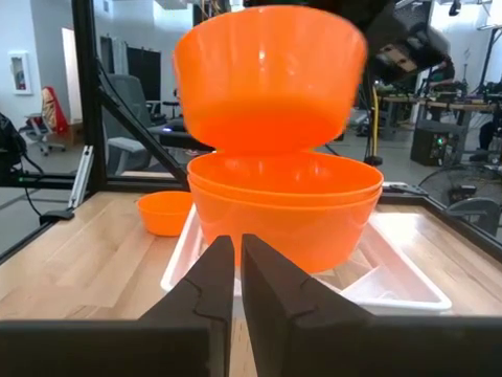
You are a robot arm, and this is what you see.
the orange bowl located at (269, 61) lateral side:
Right.
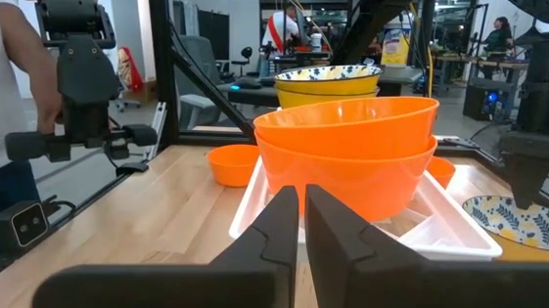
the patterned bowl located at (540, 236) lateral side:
Right.
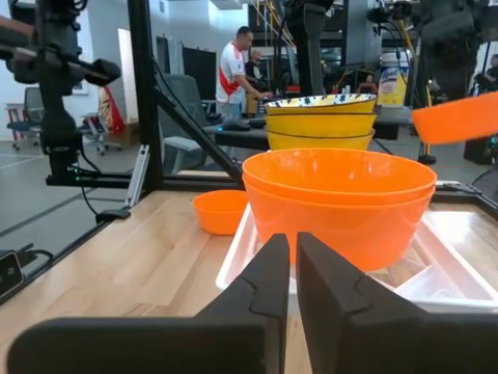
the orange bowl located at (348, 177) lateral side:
Right.
